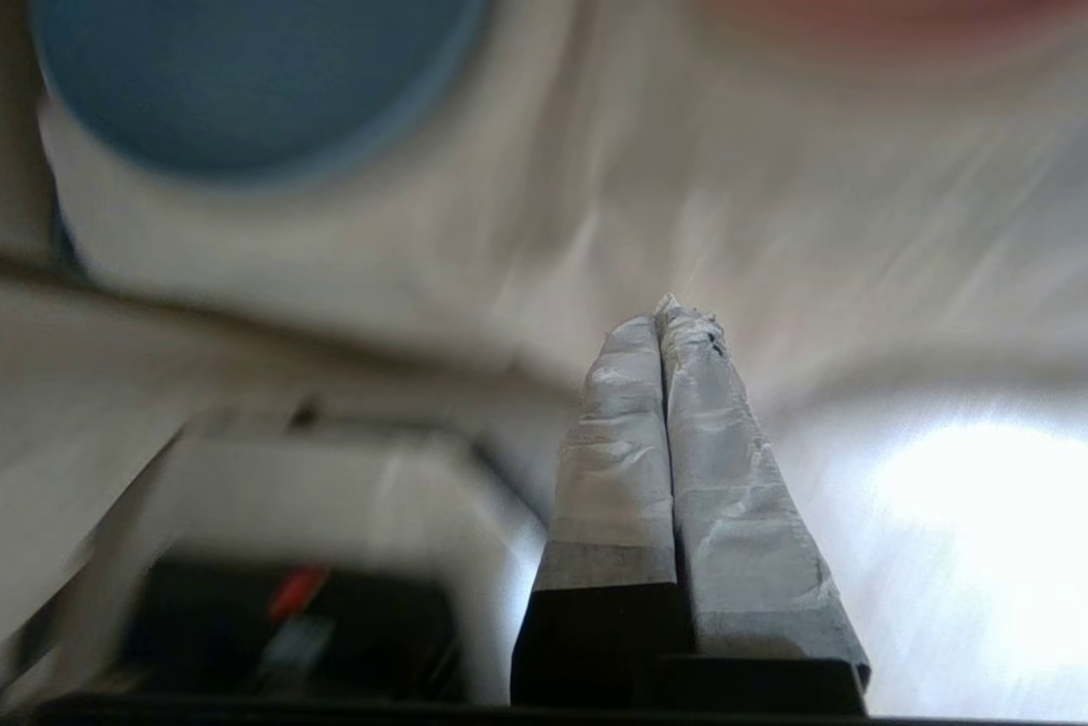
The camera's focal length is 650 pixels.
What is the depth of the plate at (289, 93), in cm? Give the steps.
True span ~ 16.2 cm
Edge pixels: (52, 93), (441, 93)
Span in pixels = 441 - 52 = 389 px
Distance = focal length * true span / span in pixels = 650 * 16.2 / 389 = 27.1 cm
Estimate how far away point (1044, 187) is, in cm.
23.3
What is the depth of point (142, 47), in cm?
28.6
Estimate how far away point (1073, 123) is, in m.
0.223
